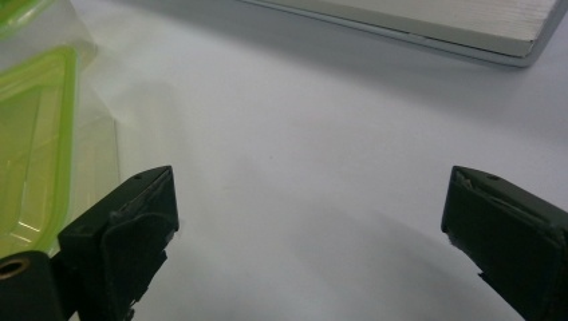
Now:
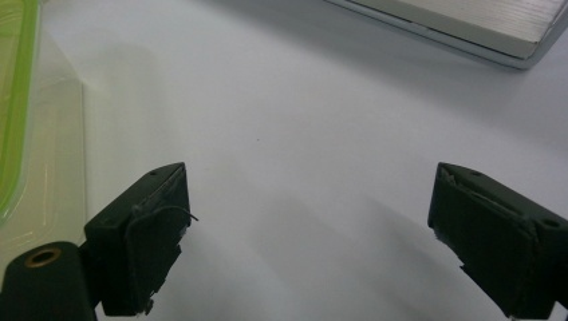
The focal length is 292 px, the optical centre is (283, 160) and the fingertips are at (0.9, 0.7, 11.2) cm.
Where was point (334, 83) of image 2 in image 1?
[338, 97]
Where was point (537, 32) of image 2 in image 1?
[533, 31]
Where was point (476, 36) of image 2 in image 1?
[473, 41]
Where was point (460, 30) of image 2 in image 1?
[456, 36]
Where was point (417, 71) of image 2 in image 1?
[417, 79]
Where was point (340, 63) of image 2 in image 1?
[343, 78]
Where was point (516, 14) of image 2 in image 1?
[510, 15]
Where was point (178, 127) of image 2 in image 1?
[198, 148]
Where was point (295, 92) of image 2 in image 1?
[302, 109]
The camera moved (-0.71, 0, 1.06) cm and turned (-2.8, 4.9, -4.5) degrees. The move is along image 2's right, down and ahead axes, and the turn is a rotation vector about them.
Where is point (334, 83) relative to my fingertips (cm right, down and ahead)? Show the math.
Same point in image 1: (338, 97)
Lens distortion: small
With the camera's turn undone = (338, 97) rotated by (2.8, -4.9, 4.5) degrees = (318, 86)
Disparity in x = 318 - 334 = -16 px
Pixels from centre = 318 - 283 = 35 px
Depth = (focal length · move right - pixels from centre · move ahead) / disparity = (292 · (-0.71) - 35 · 1.06) / (-16) = (-207.32 - 37.1) / (-16) = -244.42 / (-16) = 15.3 cm
Right of the camera = (x - centre x) · depth / focal length = (334 - 283) · 15.3 / 292 = 2.7 cm
Down from the camera = (y - centre y) · depth / focal length = (83 - 160) · 15.3 / 292 = -4.0 cm
Offset = (right, down, depth) - fingertips = (2.7, -4.0, 15.3) - (0.9, 0.7, 11.2) = (1.8, -4.7, 4.1) cm
Would closing now pinch that exact spot? no
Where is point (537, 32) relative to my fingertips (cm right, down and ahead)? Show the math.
Same point in image 1: (533, 31)
Lens distortion: small
With the camera's turn undone = (533, 31) rotated by (2.8, -4.9, 4.5) degrees = (506, 41)
Disparity in x = 506 - 537 = -31 px
Pixels from centre = 506 - 283 = 223 px
Depth = (focal length · move right - pixels from centre · move ahead) / disparity = (292 · (-0.71) - 223 · 1.06) / (-31) = (-207.32 - 236.38) / (-31) = -443.7 / (-31) = 14.3 cm
Right of the camera ≈ 12.6 cm
Down from the camera ≈ -6.3 cm
Offset = (right, down, depth) - fingertips = (12.6, -6.3, 14.3) - (0.9, 0.7, 11.2) = (11.7, -7.0, 3.1) cm
Would closing now pinch that exact spot? no
